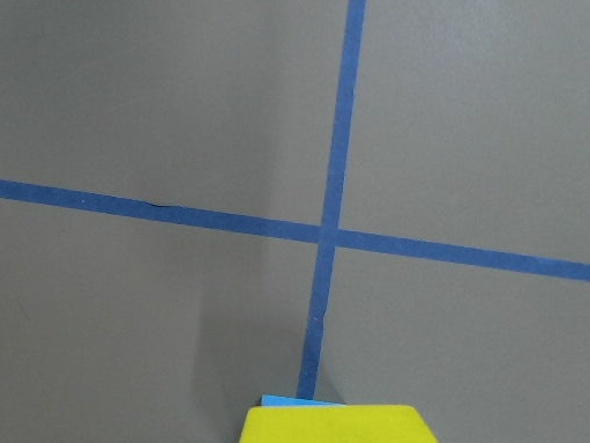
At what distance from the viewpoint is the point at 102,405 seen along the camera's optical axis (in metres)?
0.296

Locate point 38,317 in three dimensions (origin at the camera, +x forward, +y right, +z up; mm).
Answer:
(295, -140, -52)

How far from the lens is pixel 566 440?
1.012 ft

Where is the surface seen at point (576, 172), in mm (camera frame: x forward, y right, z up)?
(310, 164, 28)

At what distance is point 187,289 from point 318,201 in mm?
88

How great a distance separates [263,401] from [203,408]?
3.4cm

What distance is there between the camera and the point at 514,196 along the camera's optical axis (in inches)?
12.12

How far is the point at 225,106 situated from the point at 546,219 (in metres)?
0.195

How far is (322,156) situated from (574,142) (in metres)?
0.147

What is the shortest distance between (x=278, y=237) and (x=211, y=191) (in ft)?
0.149

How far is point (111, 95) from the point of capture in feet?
0.975

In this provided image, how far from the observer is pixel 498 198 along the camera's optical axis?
12.11 inches

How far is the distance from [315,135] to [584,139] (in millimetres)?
157

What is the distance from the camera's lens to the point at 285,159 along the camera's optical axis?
0.990 feet

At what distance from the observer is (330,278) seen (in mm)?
303

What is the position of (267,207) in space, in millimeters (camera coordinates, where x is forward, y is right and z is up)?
(301, -16, 8)

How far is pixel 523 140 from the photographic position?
1.012 ft

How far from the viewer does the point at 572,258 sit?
1.015 ft
